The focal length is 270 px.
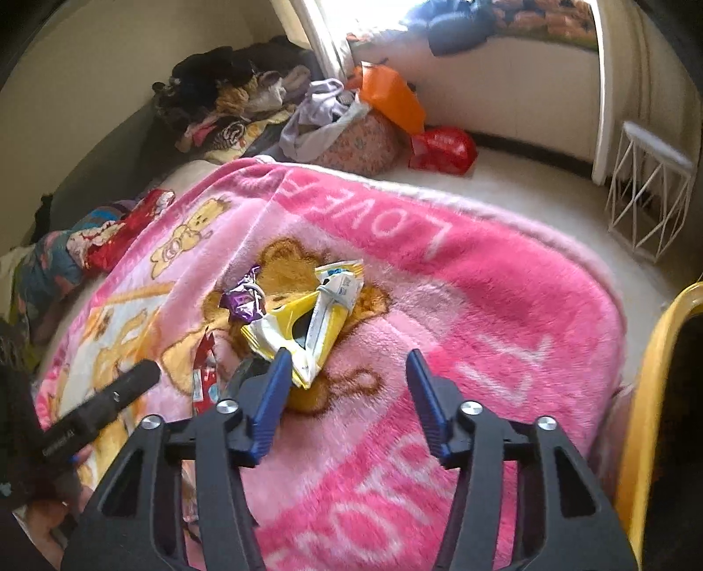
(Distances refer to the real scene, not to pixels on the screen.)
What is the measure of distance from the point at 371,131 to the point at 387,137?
4.10 inches

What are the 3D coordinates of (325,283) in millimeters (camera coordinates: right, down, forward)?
(-19, -4, 202)

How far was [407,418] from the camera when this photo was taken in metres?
0.145

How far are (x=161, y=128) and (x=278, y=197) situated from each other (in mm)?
1839

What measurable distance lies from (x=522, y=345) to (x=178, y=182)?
129.4 cm

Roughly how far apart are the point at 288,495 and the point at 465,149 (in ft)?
4.551

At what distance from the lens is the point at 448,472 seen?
11.7cm

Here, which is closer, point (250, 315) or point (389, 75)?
point (250, 315)

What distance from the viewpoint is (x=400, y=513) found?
0.108 meters

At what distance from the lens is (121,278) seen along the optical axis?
48.7 cm

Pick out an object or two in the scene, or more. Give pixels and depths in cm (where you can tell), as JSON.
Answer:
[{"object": "red bag", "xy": [444, 149], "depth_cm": 109.6}, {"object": "orange bag", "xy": [391, 97], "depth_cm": 103.6}, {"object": "white wire stool", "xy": [650, 198]}, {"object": "yellow bin", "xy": [650, 417]}, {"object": "yellow-white wrapper", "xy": [308, 325], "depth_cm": 18.4}]

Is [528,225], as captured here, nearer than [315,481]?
No

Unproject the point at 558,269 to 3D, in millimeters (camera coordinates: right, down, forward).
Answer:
(162, -15, 165)

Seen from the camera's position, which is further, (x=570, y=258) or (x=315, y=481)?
(x=570, y=258)

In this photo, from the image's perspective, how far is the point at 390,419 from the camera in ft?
0.485

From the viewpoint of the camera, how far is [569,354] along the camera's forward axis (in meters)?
0.130

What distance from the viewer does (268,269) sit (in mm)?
265

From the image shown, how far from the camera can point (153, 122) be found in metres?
1.218
